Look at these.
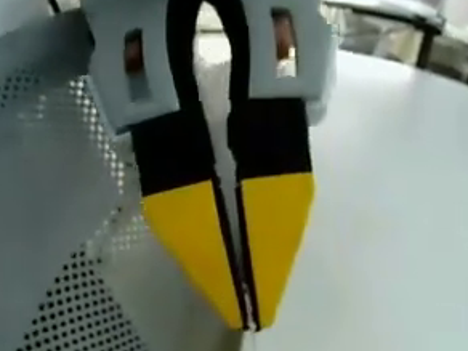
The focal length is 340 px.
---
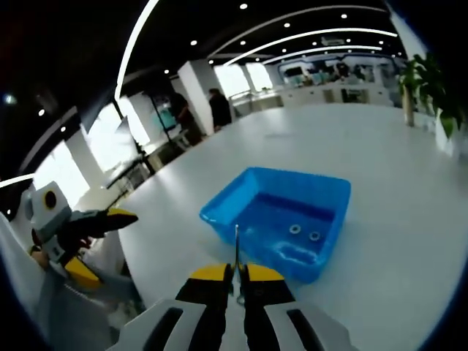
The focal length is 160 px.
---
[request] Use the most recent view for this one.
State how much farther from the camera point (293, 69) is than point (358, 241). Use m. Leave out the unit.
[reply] 3.388
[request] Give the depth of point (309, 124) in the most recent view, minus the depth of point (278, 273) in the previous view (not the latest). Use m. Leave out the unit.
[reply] 0.419
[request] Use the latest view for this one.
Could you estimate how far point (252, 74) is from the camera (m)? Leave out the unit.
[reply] 4.598
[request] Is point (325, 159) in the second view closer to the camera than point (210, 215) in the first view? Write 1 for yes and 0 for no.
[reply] 0
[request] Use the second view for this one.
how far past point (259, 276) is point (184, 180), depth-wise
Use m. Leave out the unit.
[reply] 0.395
